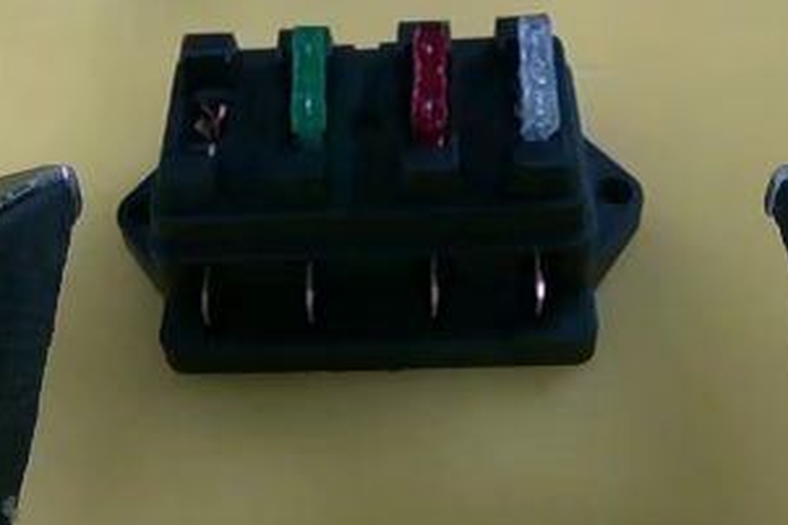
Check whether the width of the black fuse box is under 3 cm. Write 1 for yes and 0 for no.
0
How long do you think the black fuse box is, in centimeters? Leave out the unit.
8.2
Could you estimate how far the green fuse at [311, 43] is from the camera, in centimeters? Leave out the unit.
14.7
